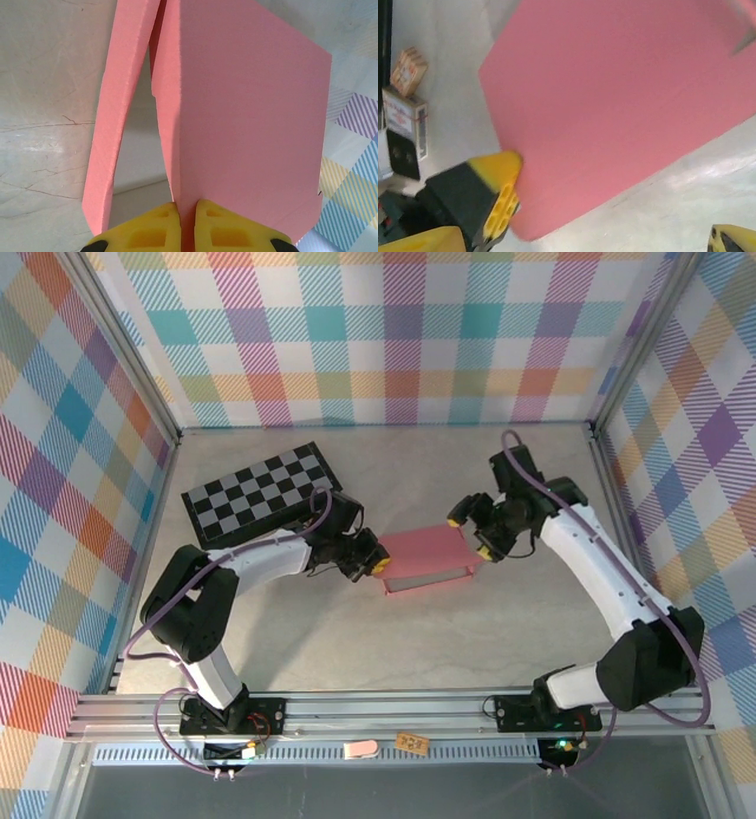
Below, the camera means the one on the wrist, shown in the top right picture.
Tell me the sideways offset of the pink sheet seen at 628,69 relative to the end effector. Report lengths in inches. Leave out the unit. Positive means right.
1.0
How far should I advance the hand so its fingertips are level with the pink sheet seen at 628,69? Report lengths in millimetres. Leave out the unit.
117
